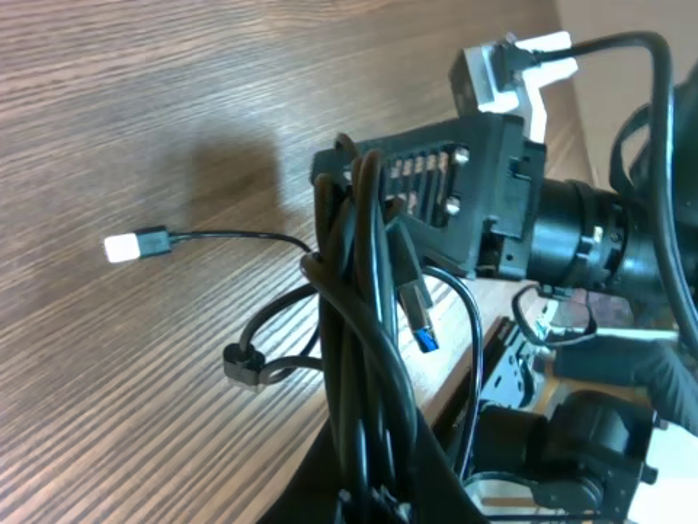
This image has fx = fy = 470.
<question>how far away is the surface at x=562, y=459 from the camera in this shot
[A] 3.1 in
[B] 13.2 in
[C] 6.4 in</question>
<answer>B</answer>
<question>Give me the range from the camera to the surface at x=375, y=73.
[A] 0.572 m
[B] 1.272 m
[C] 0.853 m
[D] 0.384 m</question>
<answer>D</answer>
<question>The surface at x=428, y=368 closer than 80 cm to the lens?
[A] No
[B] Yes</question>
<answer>B</answer>
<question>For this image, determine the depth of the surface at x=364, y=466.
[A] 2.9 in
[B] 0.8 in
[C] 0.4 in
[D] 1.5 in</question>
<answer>A</answer>
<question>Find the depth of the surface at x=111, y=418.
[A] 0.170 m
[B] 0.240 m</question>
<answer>B</answer>
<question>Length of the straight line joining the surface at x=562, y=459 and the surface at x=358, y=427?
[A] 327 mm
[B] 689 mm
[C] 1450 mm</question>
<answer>A</answer>
